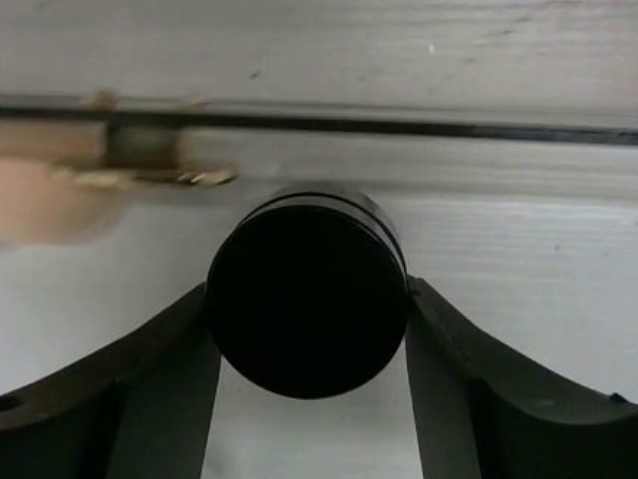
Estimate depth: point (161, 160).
6.4 in
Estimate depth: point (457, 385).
3.2 in
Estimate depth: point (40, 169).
5.4 in
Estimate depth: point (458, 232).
6.2 in
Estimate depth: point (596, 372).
6.4 in
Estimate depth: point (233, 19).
6.0 in
